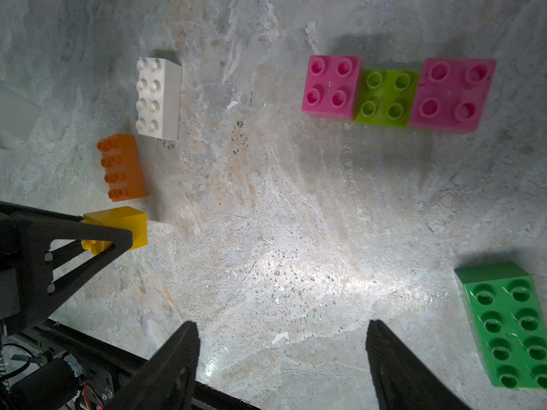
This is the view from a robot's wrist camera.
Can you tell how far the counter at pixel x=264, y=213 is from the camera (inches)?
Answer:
~8.0 inches.
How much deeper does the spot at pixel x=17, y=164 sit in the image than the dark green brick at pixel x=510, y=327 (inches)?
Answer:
~8.7 inches.
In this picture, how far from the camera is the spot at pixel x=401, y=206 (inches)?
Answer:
~6.3 inches.
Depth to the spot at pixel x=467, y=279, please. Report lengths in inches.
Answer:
~5.5 inches.
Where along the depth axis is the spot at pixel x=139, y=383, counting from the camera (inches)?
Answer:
~2.6 inches.
